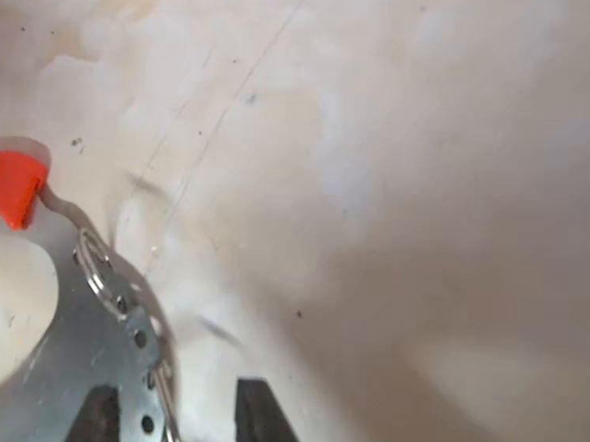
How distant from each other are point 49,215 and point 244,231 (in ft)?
0.21

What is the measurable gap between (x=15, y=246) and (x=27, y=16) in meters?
0.07

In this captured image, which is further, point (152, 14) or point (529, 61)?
point (152, 14)

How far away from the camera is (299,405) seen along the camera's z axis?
12.1cm

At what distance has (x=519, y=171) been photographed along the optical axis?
10.5 cm

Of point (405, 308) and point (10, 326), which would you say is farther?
point (10, 326)

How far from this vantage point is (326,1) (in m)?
0.12

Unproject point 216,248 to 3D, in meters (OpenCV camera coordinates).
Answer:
(-0.020, 0.006, 0.128)

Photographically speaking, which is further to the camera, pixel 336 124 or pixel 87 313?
pixel 87 313

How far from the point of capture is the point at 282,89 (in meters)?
0.12

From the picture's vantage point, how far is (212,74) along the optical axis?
12.8 centimetres

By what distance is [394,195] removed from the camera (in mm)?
113

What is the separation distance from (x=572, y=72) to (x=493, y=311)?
0.135 ft

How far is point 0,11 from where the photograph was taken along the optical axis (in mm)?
158

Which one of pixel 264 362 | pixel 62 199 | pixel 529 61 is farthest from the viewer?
pixel 62 199

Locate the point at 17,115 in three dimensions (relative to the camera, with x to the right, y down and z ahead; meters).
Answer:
(-0.090, -0.031, 0.154)

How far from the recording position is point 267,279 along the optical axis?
0.12m

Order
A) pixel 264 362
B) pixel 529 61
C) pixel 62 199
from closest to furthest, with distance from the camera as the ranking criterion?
1. pixel 529 61
2. pixel 264 362
3. pixel 62 199

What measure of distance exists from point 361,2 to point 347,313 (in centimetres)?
6.1

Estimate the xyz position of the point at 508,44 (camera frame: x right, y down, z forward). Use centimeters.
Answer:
(3.8, -3.1, 10.5)

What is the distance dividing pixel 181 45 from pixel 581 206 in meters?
0.09

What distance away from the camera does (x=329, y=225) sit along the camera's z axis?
11.8 cm

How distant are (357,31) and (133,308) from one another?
0.08 m
